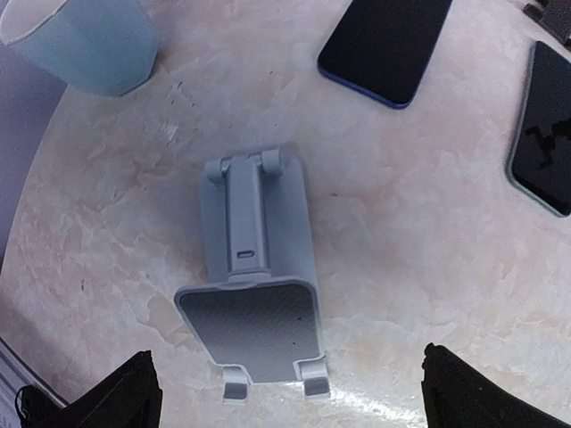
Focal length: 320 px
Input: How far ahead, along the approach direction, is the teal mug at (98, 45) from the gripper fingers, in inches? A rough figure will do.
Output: 4 in
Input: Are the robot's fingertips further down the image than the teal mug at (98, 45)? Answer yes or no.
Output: yes
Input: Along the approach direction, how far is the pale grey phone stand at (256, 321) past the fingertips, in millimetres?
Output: 43 mm
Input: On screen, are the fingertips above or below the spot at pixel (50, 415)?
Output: above
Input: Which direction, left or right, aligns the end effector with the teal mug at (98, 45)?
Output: left
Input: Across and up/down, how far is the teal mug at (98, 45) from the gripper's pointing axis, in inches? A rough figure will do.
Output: left 4 in / up 4 in
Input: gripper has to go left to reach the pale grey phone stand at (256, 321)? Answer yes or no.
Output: yes
